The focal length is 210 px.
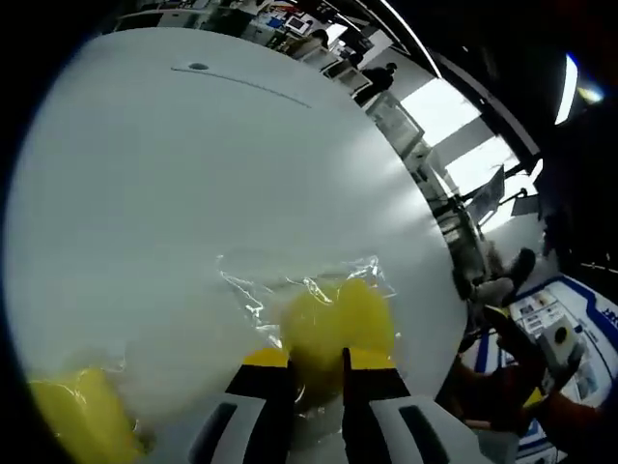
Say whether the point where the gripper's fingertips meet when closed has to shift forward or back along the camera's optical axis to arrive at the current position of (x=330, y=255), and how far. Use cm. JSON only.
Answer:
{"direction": "forward", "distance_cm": 6.3}

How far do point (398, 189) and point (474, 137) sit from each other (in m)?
3.557

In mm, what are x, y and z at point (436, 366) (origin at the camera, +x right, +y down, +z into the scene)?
(188, 189, 246)

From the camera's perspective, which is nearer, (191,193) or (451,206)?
(191,193)

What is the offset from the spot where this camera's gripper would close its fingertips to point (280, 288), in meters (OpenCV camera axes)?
(-0.024, -0.022, 0.016)

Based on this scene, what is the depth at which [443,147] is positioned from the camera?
2.765 m

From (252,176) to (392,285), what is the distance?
198 mm

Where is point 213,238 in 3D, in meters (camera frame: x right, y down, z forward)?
(-0.069, -0.007, 0.122)

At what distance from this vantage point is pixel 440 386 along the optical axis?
23.5cm

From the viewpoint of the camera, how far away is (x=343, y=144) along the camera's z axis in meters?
0.323

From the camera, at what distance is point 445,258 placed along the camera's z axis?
478 mm

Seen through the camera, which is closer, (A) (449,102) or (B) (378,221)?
(B) (378,221)

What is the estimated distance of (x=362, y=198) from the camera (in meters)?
0.276

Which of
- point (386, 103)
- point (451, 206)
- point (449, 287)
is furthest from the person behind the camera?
point (386, 103)

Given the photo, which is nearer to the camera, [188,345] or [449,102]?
[188,345]

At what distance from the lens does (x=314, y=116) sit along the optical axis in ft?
1.002

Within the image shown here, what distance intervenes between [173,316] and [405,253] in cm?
30.3

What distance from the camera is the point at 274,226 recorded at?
6.26 inches

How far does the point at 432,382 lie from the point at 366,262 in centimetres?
21.9

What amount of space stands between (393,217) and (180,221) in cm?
30.5

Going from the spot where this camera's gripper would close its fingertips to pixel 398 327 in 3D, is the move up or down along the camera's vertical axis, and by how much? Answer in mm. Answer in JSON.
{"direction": "down", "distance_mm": 41}

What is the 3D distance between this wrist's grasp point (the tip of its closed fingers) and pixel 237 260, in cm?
6.7

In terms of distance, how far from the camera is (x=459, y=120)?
2415 mm

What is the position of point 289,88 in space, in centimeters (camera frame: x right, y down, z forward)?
(-5.8, -31.3, 30.6)

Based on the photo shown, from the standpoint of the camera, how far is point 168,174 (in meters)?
0.112

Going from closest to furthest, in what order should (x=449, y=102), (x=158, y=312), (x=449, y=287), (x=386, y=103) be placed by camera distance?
1. (x=158, y=312)
2. (x=449, y=287)
3. (x=386, y=103)
4. (x=449, y=102)

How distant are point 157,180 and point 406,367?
0.985ft
